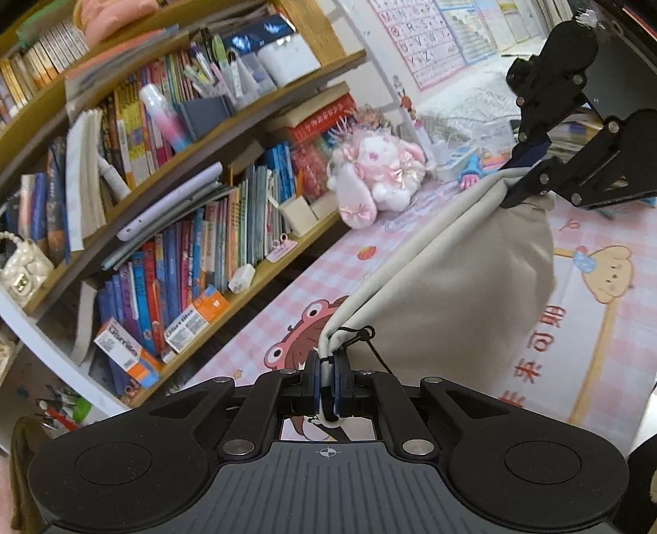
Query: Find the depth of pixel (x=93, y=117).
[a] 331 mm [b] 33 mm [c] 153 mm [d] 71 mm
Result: [a] 331 mm
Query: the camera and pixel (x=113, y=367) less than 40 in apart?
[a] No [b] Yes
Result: [b] Yes
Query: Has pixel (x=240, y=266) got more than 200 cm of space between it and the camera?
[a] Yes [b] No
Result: [b] No
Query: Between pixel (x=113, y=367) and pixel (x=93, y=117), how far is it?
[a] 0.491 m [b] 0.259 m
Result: [a] 0.491 m
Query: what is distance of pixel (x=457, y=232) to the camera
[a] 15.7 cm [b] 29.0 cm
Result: [a] 15.7 cm
